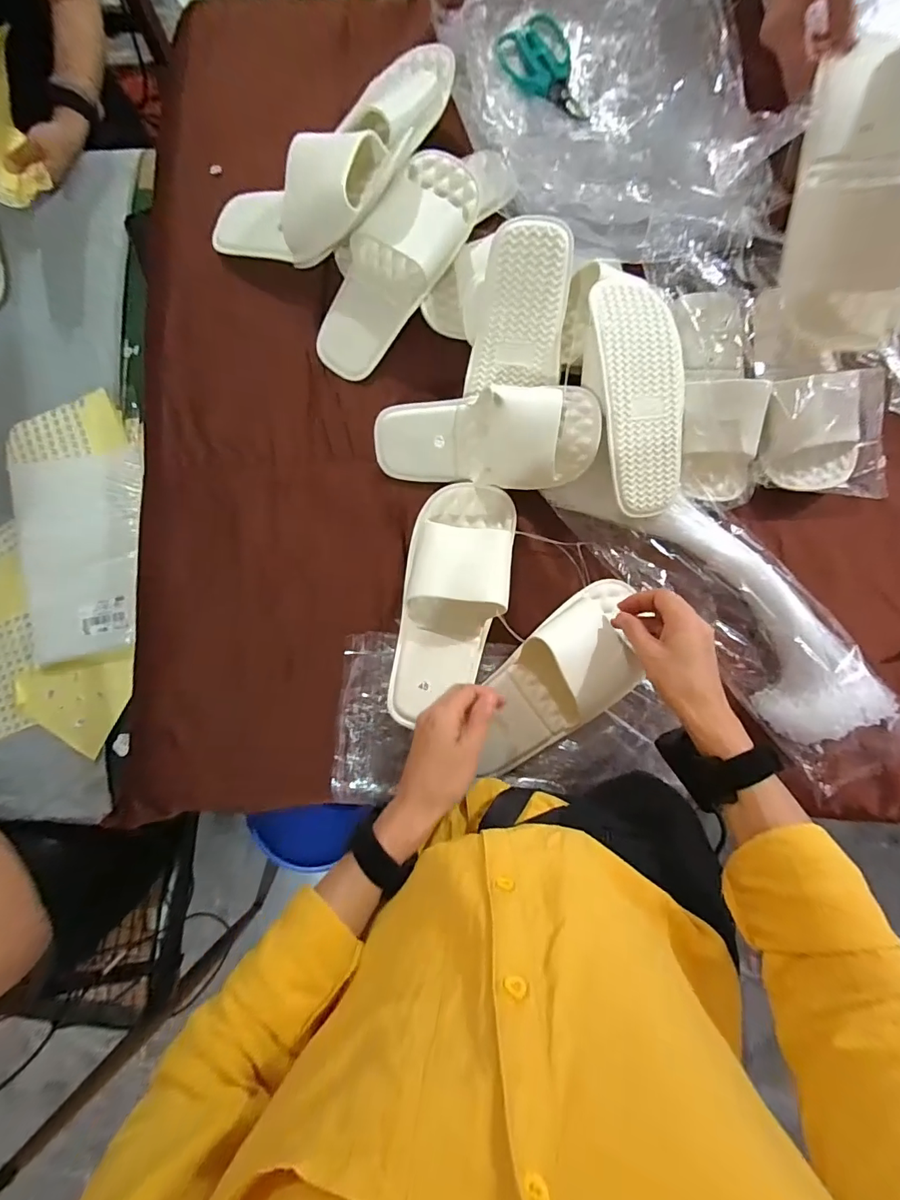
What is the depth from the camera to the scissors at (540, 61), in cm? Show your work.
Edge pixels: (523, 22), (585, 121)
Actual span across the line of sight ≈ 13.9 cm
Span in the image = √((585 − 523)² + (121 − 22)²) = 117 px
Focal length ≈ 460 px
Depth = focal length × actual span / span in the image = 460 × 13.9 / 117 = 54.6 cm
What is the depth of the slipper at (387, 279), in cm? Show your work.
Edge pixels: (462, 162), (319, 360)
Actual span across the line of sight ≈ 26.5 cm
Span in the image = √((462 − 319)² + (360 − 162)²) = 244 px
Depth = focal length × actual span / span in the image = 460 × 26.5 / 244 = 50.0 cm
